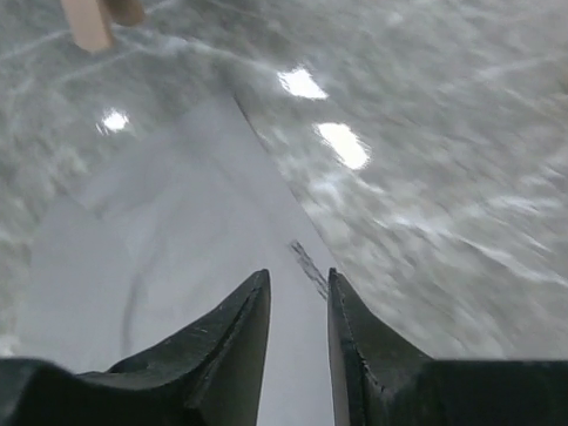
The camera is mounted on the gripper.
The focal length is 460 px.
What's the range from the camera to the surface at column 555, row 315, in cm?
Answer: 26.3 cm
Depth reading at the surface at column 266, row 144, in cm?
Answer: 29.3 cm
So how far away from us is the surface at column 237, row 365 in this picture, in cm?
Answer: 9.6 cm
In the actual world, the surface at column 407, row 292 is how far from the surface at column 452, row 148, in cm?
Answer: 9.2 cm
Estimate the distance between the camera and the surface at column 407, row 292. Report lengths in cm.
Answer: 27.7 cm
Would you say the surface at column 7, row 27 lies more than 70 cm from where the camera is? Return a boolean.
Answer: False
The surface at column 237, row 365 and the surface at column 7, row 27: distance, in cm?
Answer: 32.7 cm
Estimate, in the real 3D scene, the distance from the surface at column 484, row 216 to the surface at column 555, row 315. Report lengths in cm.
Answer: 7.3 cm
